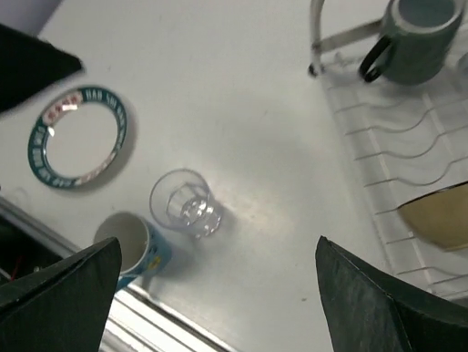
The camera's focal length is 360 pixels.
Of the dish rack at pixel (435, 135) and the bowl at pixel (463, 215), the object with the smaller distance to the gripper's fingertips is the bowl.
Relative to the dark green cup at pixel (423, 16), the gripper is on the left.
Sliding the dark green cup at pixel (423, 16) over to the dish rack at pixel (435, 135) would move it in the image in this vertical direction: down.
